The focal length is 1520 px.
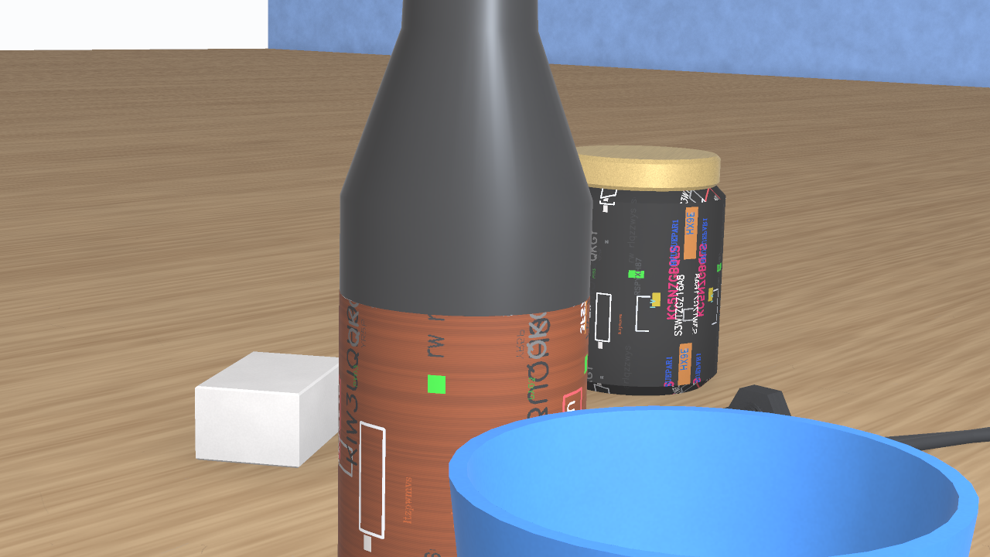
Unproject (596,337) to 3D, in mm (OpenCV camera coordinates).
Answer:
(49, 28, 726)

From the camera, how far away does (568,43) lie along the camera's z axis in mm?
4965

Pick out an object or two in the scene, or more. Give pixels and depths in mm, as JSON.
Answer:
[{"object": "jar", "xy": [653, 268], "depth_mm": 714}]

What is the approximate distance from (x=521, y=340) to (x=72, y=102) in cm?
246.3

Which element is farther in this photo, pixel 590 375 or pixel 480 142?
pixel 590 375

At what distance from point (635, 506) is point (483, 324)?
0.066 metres

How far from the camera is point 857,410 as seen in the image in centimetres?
71.4

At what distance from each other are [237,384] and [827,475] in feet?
1.222

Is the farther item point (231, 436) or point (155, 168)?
point (155, 168)

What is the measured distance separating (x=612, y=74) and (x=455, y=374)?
402.6 centimetres

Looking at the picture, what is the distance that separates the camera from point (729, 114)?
9.055 ft

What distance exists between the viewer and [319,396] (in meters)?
0.626

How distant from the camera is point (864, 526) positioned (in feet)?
0.891

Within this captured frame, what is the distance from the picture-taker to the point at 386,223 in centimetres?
33.8

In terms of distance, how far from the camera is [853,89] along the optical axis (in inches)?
148.84

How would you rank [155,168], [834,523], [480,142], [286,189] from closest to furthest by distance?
[834,523] < [480,142] < [286,189] < [155,168]

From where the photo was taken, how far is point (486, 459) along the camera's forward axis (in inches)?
10.39

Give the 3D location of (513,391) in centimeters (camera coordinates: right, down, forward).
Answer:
(0.4, 2.5, 34.2)
